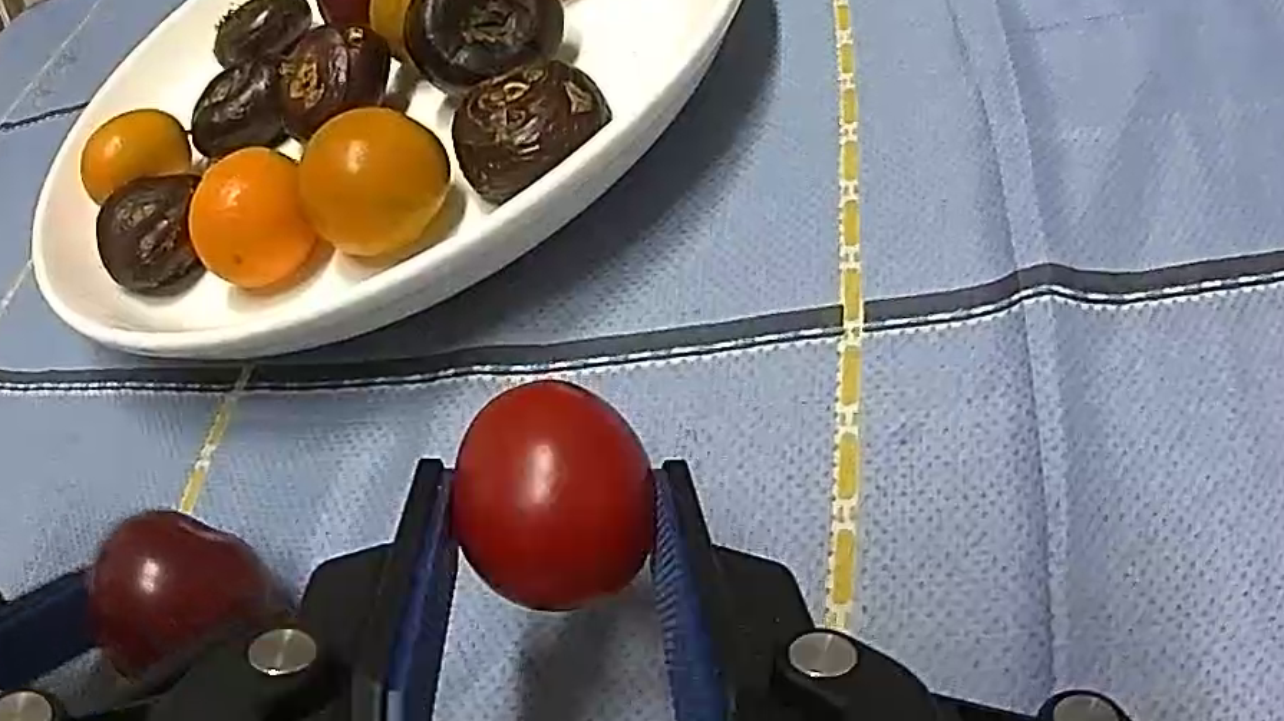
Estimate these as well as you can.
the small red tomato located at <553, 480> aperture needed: 0.027 m
